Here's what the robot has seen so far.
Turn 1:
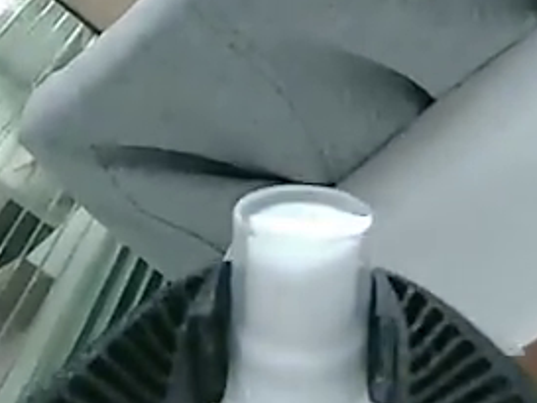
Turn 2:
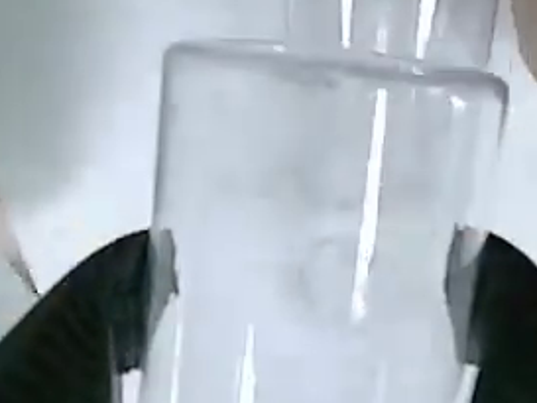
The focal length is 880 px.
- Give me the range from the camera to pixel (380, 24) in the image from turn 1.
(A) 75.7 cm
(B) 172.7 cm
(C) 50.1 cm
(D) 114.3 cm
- (C) 50.1 cm
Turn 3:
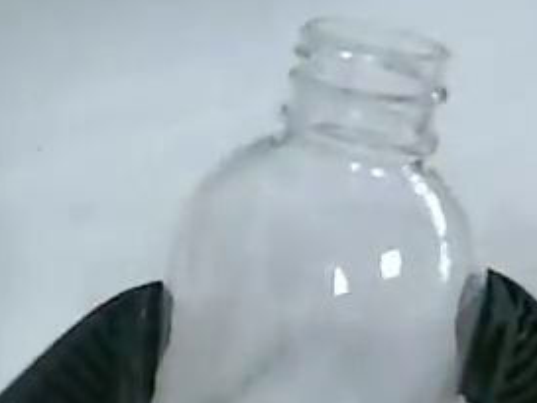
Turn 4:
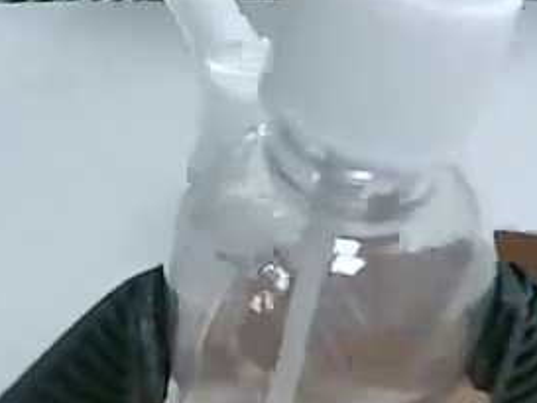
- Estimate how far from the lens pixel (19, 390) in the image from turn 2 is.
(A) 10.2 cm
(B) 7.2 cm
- (A) 10.2 cm
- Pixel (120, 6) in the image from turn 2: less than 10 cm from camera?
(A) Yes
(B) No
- (B) No
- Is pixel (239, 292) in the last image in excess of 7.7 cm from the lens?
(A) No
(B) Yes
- (B) Yes
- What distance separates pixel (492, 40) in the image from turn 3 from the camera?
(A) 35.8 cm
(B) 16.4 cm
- (A) 35.8 cm
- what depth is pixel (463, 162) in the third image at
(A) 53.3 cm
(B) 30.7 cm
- (B) 30.7 cm
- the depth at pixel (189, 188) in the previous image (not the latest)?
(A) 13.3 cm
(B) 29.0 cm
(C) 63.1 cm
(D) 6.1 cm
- (B) 29.0 cm
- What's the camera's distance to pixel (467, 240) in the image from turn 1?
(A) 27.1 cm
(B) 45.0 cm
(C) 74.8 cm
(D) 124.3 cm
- (B) 45.0 cm
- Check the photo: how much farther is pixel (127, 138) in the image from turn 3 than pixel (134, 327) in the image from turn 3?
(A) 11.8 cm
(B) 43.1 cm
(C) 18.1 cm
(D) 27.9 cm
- (C) 18.1 cm
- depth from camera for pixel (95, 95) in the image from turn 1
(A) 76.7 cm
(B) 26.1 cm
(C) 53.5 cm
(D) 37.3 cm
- (C) 53.5 cm
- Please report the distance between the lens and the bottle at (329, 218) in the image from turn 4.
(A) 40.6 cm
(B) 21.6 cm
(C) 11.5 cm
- (C) 11.5 cm
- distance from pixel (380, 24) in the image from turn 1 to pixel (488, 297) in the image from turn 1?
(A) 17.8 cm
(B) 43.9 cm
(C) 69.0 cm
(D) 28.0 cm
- (A) 17.8 cm
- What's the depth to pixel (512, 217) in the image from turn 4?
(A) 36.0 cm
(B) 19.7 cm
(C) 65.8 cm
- (A) 36.0 cm
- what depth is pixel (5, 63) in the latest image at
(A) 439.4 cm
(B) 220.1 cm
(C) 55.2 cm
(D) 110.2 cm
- (C) 55.2 cm
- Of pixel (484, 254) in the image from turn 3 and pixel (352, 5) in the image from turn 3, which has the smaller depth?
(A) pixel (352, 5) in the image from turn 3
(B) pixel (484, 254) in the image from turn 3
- (B) pixel (484, 254) in the image from turn 3
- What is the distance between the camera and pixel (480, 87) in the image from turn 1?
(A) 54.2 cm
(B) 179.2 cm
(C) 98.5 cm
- (A) 54.2 cm
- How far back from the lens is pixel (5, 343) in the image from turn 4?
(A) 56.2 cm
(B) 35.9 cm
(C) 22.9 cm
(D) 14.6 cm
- (B) 35.9 cm
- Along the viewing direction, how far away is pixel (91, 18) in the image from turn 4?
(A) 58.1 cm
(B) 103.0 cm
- (A) 58.1 cm
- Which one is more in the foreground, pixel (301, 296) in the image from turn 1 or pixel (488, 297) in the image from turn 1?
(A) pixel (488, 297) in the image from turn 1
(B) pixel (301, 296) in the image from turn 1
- (B) pixel (301, 296) in the image from turn 1
